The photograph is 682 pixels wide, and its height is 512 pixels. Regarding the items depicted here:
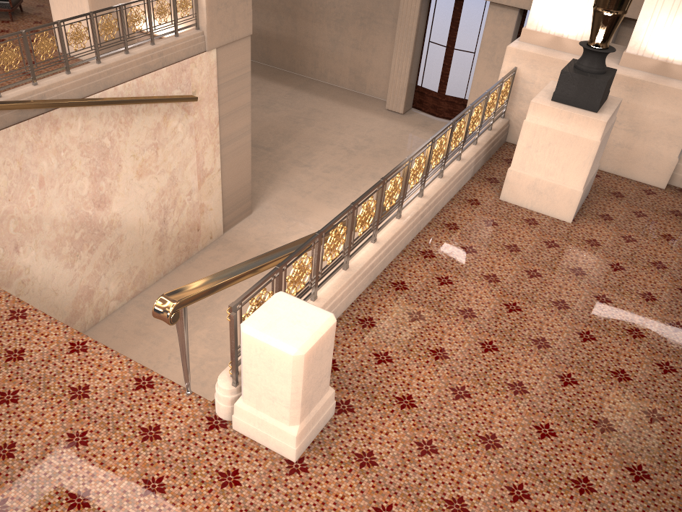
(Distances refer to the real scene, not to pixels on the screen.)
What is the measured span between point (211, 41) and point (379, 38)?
747cm

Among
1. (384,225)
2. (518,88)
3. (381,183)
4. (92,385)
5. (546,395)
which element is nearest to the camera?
(92,385)

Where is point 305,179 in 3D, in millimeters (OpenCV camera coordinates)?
(-691, -1451, 12545)

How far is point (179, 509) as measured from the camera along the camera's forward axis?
125 inches

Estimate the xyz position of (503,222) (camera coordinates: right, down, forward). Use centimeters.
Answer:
(148, -30, 591)

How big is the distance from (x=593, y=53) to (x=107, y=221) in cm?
587

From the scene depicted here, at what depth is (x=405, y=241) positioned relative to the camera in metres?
5.38

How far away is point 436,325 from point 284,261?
142 centimetres

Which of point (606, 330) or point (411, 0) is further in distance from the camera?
point (411, 0)

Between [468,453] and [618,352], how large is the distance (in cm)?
159

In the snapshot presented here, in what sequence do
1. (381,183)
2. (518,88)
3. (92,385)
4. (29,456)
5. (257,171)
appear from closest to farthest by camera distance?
(29,456), (92,385), (381,183), (518,88), (257,171)

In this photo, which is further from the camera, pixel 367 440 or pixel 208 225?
pixel 208 225

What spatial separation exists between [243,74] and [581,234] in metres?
5.92

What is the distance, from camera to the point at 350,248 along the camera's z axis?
15.0ft

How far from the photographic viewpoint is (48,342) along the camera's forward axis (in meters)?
4.11

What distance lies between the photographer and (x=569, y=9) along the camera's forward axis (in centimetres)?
677

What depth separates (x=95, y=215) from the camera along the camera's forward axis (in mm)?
8024

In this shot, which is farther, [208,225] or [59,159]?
[208,225]

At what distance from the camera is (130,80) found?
25.8 ft

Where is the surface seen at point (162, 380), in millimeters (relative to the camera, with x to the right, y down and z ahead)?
(-1120, 779, 3921)

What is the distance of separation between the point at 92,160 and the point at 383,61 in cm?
964

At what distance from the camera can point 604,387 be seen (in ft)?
13.9

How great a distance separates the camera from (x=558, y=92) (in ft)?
18.7
